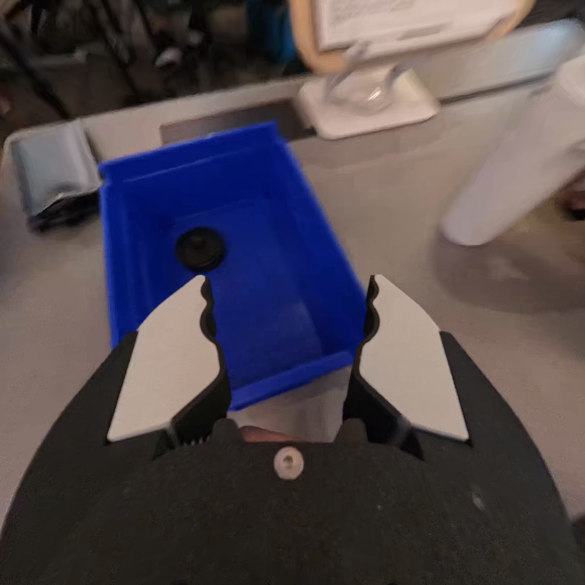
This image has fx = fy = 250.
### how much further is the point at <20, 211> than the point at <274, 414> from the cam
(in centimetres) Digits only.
11.2

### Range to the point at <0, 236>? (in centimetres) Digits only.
36.4

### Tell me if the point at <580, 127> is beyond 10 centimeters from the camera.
yes

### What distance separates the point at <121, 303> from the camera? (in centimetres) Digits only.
22.3

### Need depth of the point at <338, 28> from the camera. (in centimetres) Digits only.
29.5

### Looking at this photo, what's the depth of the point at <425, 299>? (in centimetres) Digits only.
31.7

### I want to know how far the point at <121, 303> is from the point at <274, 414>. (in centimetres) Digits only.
19.0

